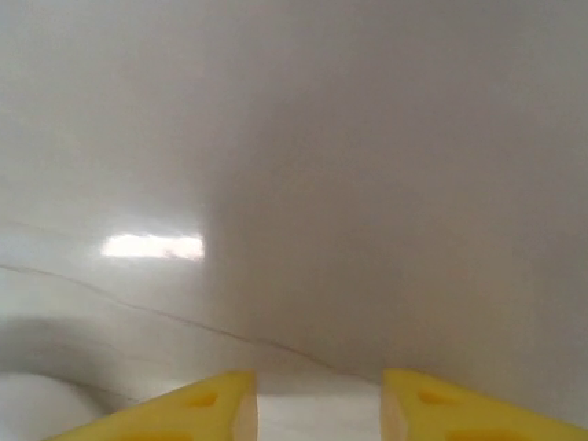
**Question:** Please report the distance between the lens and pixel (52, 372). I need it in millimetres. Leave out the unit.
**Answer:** 108

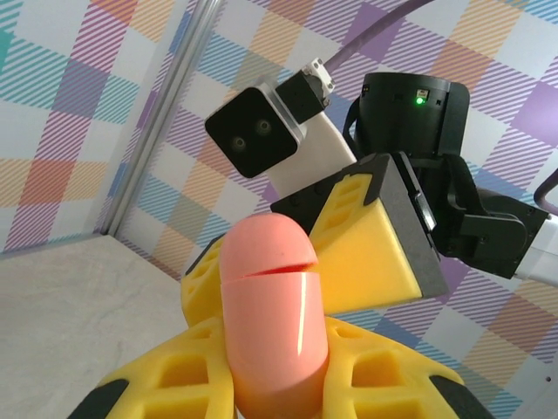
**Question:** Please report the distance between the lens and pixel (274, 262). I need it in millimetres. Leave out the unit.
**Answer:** 65

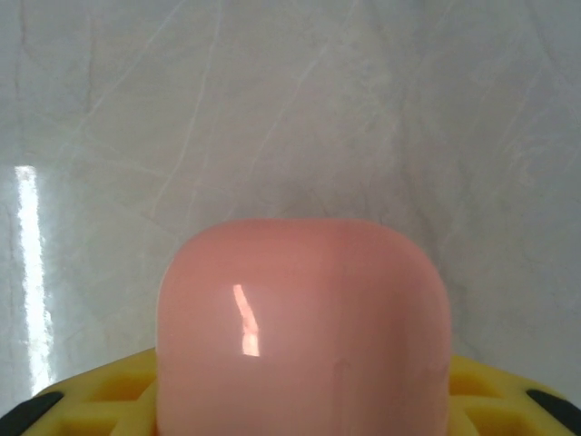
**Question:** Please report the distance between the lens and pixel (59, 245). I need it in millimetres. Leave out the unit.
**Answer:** 91

